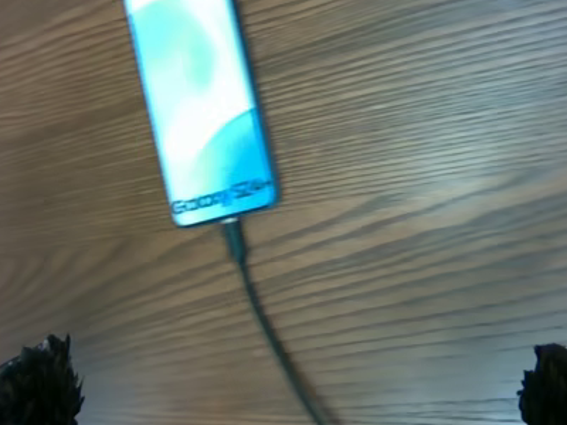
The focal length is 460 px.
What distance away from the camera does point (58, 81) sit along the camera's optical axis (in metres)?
0.335

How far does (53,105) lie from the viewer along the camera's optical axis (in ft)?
1.115

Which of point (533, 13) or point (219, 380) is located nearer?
point (533, 13)

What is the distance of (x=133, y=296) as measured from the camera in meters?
0.324

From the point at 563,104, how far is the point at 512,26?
4.4 centimetres

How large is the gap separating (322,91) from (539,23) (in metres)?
0.111

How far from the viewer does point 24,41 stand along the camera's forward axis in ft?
1.138

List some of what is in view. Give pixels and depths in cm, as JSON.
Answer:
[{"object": "charger", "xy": [260, 313], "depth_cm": 28.2}, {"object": "phone", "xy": [200, 87], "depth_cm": 27.8}]

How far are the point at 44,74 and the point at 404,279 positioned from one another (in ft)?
0.956

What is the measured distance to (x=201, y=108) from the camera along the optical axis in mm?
279

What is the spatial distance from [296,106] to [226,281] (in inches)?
4.55

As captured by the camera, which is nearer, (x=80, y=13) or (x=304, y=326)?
(x=304, y=326)

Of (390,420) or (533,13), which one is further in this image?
(390,420)

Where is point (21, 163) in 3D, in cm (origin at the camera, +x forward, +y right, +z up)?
(35.9, -19.8, 3.8)

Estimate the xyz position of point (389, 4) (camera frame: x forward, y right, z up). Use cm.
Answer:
(23.2, 5.5, 10.8)

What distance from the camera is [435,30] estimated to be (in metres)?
0.223

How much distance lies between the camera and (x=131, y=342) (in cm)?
32.9

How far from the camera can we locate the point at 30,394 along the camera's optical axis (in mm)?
81
